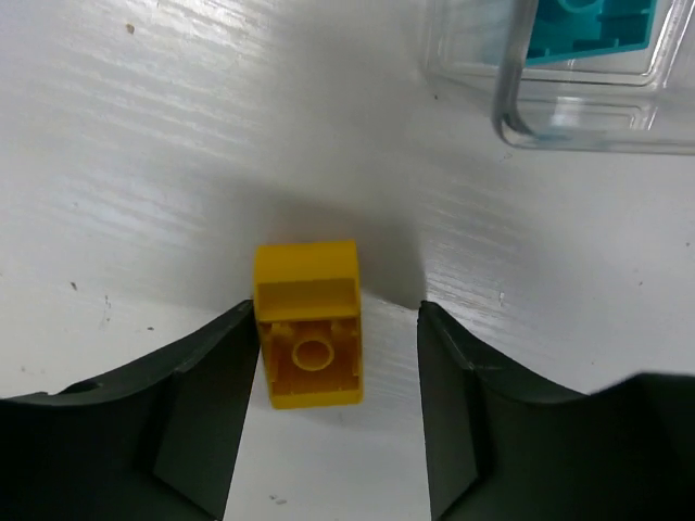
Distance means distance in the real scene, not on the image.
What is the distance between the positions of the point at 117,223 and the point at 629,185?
0.543 ft

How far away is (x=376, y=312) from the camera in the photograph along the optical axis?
154 millimetres

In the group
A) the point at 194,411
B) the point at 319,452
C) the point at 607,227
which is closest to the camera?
the point at 194,411

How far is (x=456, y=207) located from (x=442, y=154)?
0.02 m

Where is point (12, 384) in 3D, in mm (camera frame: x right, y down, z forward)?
(-126, 45, 159)

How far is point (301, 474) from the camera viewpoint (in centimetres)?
19.1

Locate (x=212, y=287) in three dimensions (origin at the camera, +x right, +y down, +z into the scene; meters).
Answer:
(-0.046, 0.008, 0.146)

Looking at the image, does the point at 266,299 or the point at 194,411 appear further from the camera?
the point at 266,299

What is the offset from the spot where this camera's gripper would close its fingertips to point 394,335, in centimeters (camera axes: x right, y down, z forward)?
(2.4, 1.0, 1.0)

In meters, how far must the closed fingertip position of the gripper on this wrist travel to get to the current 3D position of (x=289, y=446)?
0.07

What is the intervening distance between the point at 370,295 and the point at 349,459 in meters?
0.09

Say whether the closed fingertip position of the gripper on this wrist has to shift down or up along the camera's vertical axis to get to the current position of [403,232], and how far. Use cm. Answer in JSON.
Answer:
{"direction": "up", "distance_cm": 2.7}

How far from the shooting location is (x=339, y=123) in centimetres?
12.4

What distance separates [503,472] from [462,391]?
0.02 meters

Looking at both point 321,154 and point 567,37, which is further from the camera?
point 321,154

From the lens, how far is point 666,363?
0.17 meters

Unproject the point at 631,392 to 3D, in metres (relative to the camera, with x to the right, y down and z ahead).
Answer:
(0.023, 0.010, 0.034)

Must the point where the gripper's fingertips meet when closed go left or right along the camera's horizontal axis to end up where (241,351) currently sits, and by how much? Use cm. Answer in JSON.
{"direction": "left", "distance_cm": 2.5}

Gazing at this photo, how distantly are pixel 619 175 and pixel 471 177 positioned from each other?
49 mm

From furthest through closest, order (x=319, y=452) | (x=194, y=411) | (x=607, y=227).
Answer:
(x=319, y=452) → (x=607, y=227) → (x=194, y=411)

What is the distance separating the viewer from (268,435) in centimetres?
17.9

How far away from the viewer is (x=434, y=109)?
124 millimetres

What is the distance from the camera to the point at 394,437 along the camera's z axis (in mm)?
184

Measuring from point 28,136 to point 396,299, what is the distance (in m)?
0.12

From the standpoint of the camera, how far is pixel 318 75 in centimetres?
11.8

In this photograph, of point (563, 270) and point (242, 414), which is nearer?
point (242, 414)

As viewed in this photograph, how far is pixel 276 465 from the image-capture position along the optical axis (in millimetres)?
187
